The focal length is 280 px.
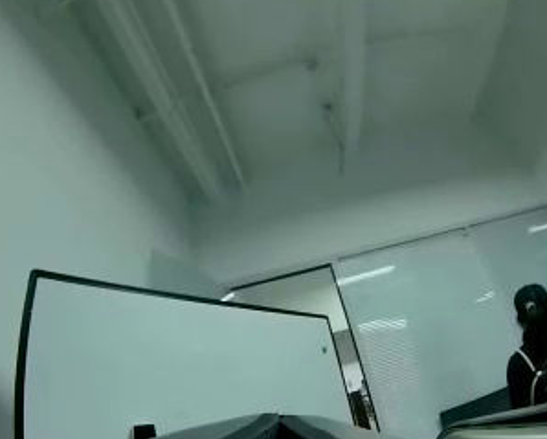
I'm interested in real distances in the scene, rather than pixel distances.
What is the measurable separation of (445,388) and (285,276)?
161.3 centimetres

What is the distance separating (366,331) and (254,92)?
2151 millimetres

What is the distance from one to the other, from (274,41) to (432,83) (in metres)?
1.559

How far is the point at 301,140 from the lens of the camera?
2.806m

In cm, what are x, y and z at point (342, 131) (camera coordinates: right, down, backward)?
(65.2, -86.0, -265.7)

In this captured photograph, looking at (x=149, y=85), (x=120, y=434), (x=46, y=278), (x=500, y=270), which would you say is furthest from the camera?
(x=500, y=270)

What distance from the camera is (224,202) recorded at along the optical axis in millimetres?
2892

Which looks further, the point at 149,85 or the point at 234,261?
the point at 234,261

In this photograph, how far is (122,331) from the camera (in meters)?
0.610

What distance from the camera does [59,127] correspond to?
1.165m

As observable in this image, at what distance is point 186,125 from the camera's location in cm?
207.7

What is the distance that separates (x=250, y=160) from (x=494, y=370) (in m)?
2.923

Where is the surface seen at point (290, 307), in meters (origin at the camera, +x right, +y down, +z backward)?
(0.151, 0.746, -2.266)

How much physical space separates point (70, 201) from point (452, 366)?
2697 mm

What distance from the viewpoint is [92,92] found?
4.954 ft

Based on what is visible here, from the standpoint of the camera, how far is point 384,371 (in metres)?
1.805

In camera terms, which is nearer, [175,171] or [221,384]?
[221,384]

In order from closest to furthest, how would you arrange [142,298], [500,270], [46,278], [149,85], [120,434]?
[120,434] < [46,278] < [142,298] < [149,85] < [500,270]

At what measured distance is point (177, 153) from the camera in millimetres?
2490

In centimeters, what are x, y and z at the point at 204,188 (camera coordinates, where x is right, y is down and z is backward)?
(-66.6, -31.5, -270.1)

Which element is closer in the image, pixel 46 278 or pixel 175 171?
pixel 46 278

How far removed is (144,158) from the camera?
207.1 centimetres

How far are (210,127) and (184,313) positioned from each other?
195.3cm
